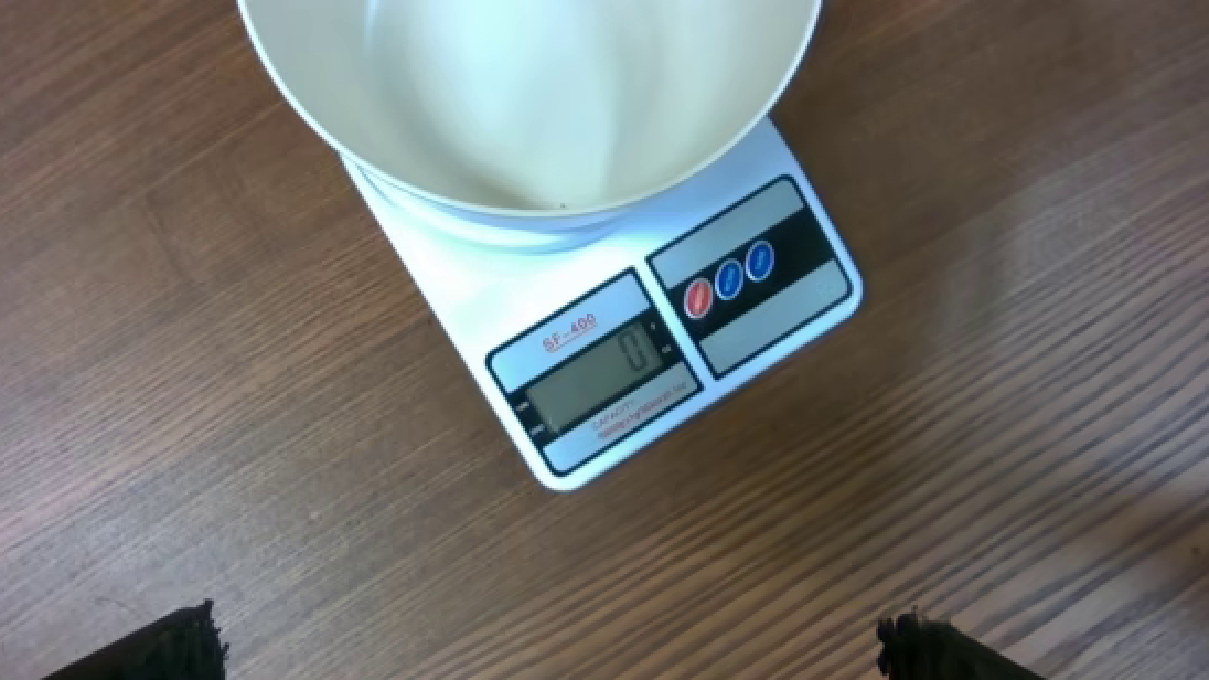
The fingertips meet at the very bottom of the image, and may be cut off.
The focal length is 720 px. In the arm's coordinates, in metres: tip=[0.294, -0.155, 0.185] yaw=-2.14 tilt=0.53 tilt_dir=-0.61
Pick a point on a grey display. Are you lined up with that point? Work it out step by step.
Grey display: at (621, 360)
Where the gripper would land: (556, 518)
Error right in the picture: about 0.024 m
Error up in the picture: about 0.063 m
Picture right, in the arm's axes = (cos(yaw), sin(yaw)) = (cos(-2.14), sin(-2.14)) = (-0.539, -0.842)
Picture up, in the arm's axes = (-sin(yaw), cos(yaw)) = (0.842, -0.539)
Move = error right * picture right + error up * picture up = 0.024 * (-0.539, -0.842) + 0.063 * (0.842, -0.539) = (0.040, -0.054) m
Target = tip + move = (0.294, -0.155) + (0.040, -0.054) = (0.334, -0.209) m
Distance to move = sqrt(0.040^2 + (-0.054)^2) = 0.067 m
Lined up (within 0.02 m)? 0.067 >= 0.02, so no
